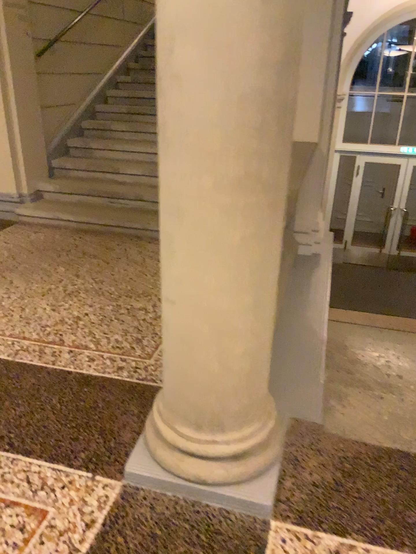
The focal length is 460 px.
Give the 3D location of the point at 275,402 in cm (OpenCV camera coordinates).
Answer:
(30, 58, 204)

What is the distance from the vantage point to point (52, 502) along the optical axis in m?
1.58

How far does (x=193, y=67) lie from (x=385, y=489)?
5.08 feet

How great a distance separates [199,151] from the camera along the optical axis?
121 cm

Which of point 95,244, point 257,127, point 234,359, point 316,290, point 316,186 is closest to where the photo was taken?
point 257,127

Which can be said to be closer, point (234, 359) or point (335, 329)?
point (234, 359)

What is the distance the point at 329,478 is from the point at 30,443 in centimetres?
115

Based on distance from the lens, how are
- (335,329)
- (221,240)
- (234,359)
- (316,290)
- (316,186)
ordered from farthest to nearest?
1. (335,329)
2. (316,186)
3. (316,290)
4. (234,359)
5. (221,240)

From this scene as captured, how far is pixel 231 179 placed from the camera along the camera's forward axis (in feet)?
3.97

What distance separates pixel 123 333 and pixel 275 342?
843mm

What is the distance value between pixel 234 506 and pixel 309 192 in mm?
2591

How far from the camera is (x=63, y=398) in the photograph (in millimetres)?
2072

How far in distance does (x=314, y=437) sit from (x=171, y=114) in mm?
1389

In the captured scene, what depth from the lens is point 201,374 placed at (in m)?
1.47

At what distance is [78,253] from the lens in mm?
3703

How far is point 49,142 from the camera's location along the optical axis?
15.1 ft

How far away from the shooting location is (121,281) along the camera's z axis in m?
3.22

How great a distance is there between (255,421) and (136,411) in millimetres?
636

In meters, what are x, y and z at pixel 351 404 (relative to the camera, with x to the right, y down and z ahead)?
(0.65, 0.61, 2.11)

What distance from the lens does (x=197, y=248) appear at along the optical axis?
1.31 m

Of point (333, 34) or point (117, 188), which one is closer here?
point (333, 34)

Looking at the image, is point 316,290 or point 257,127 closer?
point 257,127

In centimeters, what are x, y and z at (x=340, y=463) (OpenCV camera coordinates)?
(51, 74, 177)
